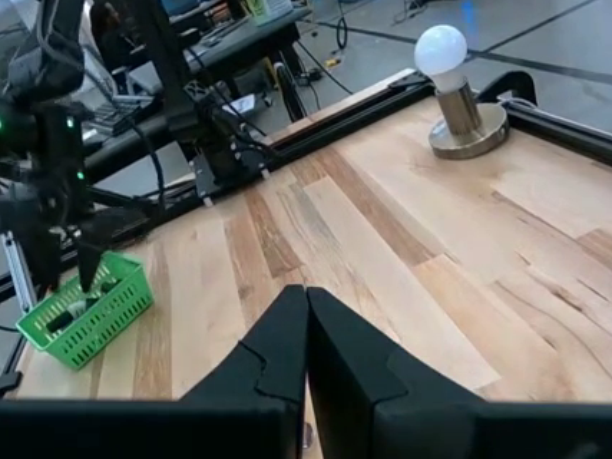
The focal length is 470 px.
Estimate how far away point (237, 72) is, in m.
1.212
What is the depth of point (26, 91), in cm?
48.3
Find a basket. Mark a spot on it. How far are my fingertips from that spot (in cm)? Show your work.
Where the fingertips would meet: pixel (306, 304), depth ≈ 10.9 cm
Basket: pixel (75, 344), depth ≈ 54.6 cm
Ahead = object depth − fingertip depth = 54.6 − 10.9 = 43.7 cm
Right of the fingertips ≈ -23.1 cm
Down from the fingertips ≈ 12.3 cm
Distance = √(ahead² + right² + down²) = √(43.7² + (-23.1)² + 12.3²) = 50.9 cm
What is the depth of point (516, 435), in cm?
3.4
